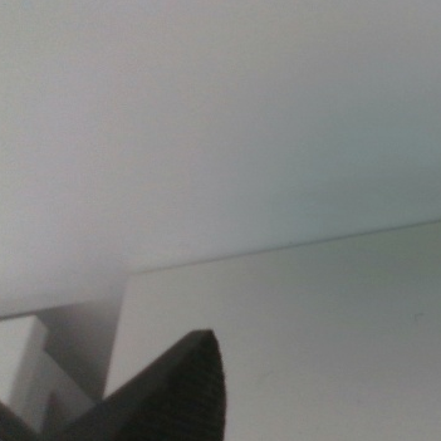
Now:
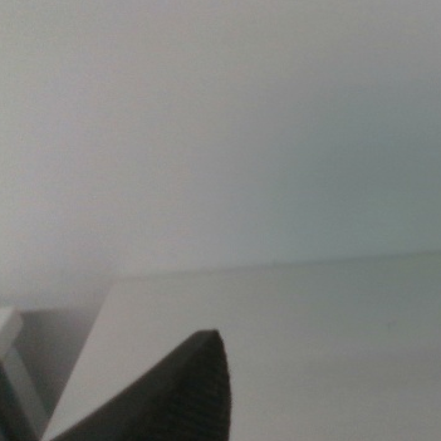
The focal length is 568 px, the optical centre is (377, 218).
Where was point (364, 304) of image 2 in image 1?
[388, 293]
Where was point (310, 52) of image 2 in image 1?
[304, 30]
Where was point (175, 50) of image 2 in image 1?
[148, 45]
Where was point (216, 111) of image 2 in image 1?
[206, 106]
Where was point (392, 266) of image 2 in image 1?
[413, 241]
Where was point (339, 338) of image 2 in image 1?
[366, 338]
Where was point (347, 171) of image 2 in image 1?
[357, 152]
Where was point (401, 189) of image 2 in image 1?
[417, 163]
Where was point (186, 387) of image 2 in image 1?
on the gripper
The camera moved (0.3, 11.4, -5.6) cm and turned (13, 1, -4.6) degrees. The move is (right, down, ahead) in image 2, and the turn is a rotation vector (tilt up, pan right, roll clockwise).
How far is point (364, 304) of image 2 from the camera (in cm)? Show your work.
In image 1: (388, 293)
Lens distortion: small
With the camera's turn undone = (388, 293) rotated by (-13, -1, 4.6) degrees = (367, 431)
Parallax in y = 431 - 304 = 127 px
Pixels from centre = 431 - 218 = 213 px
Depth = (focal length * move down - pixels from centre * move ahead) / parallax = (568 * 11.4 - 213 * (-5.6)) / 127 = (6475.2 - (-1192.8)) / 127 = 7668 / 127 = 60.4 cm
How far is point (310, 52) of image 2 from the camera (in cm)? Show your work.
In image 1: (304, 30)
Lens distortion: small
With the camera's turn undone = (304, 30) rotated by (-13, -1, 4.6) degrees = (307, 159)
Parallax in y = 159 - 52 = 107 px
Pixels from centre = 159 - 218 = -59 px
Depth = (focal length * move down - pixels from centre * move ahead) / parallax = (568 * 11.4 - (-59) * (-5.6)) / 107 = (6475.2 - 330.4) / 107 = 6144.8 / 107 = 57.4 cm
